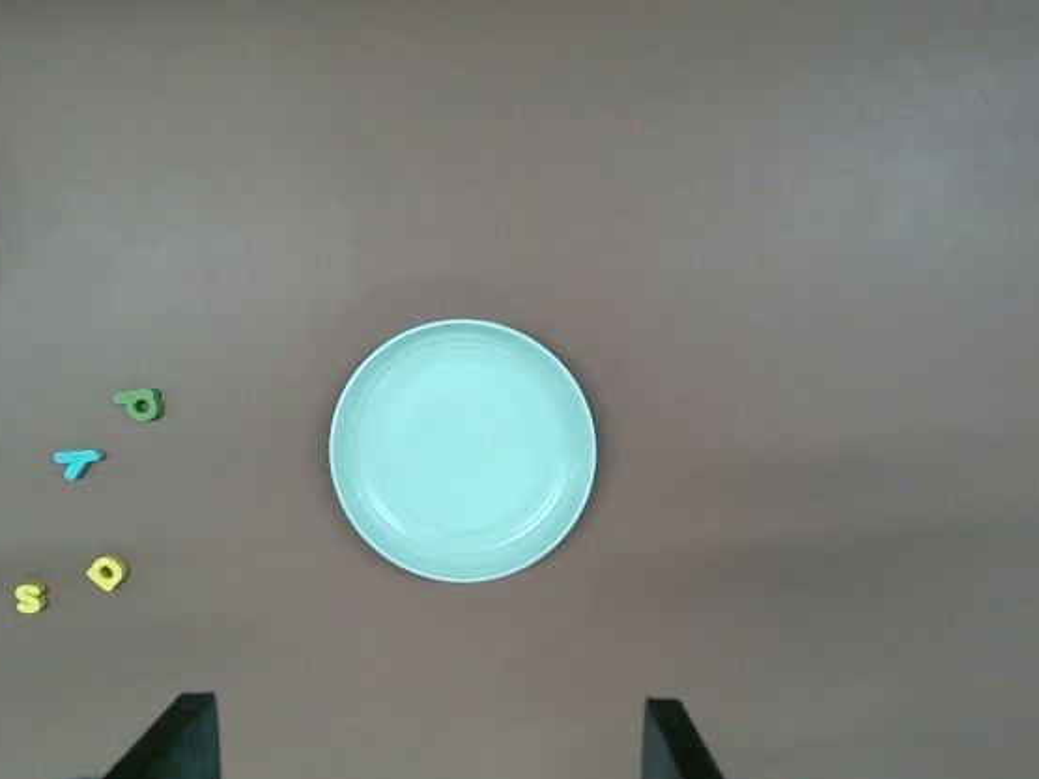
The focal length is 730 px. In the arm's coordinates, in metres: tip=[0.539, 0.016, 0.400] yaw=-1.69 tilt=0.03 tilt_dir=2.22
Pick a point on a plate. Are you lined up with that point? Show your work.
Plate: pixel (462, 428)
Spot straight below the gripper: (478, 456)
Error right in the image ≈ -0.012 m
Error up in the image ≈ 0.023 m
Image right, in the arm's axes = (cos(yaw), sin(yaw)) = (cos(-1.69), sin(-1.69)) = (-0.119, -0.993)
Image up, in the arm's axes = (-sin(yaw), cos(yaw)) = (0.993, -0.119)
Move = error right × image right + error up × image up = -0.012 × (-0.119, -0.993) + 0.023 × (0.993, -0.119) = (0.024, 0.009) m
Goal = tip + move = (0.539, 0.016) + (0.024, 0.009) = (0.563, 0.025) m
Length of the move = √(0.024² + 0.009²) = 0.026 m
Lined up (within 0.02 m)? 0.026 ≥ 0.02, so no
